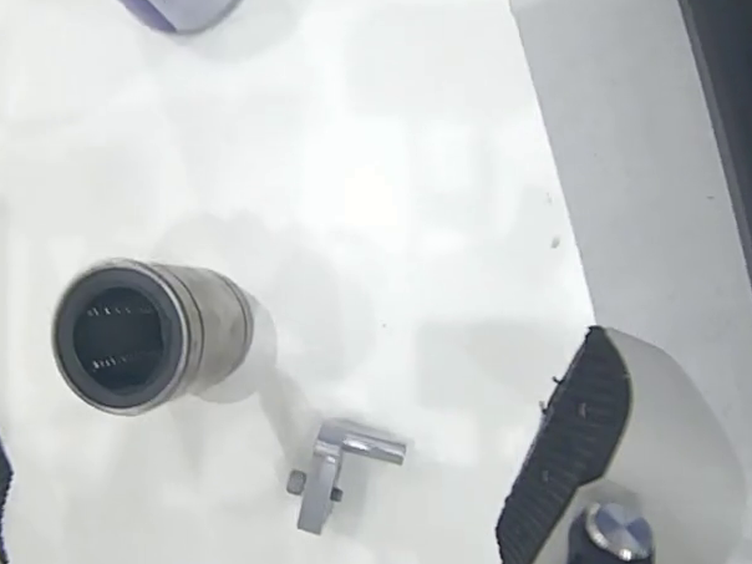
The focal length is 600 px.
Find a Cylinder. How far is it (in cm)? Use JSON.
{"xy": [136, 335], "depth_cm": 21.8}
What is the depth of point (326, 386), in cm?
24.7
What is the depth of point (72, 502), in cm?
28.3
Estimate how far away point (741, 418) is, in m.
0.721
